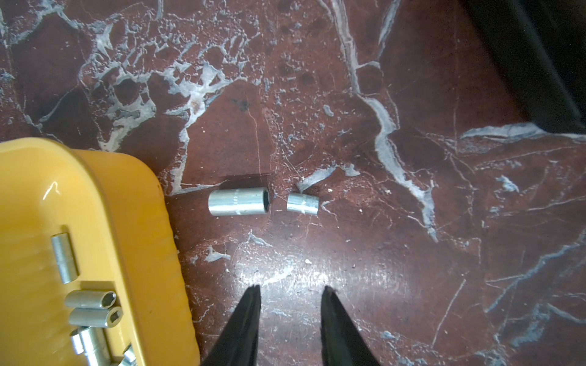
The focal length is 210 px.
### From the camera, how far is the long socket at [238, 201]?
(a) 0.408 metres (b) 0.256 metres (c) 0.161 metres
c

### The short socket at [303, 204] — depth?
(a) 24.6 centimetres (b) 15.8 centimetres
b

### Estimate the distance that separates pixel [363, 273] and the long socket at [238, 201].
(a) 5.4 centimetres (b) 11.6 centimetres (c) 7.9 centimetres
b

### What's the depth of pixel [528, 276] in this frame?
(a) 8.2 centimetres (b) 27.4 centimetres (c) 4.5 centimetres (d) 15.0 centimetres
d

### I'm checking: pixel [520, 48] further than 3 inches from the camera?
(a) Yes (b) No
a

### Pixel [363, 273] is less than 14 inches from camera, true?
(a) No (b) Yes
b

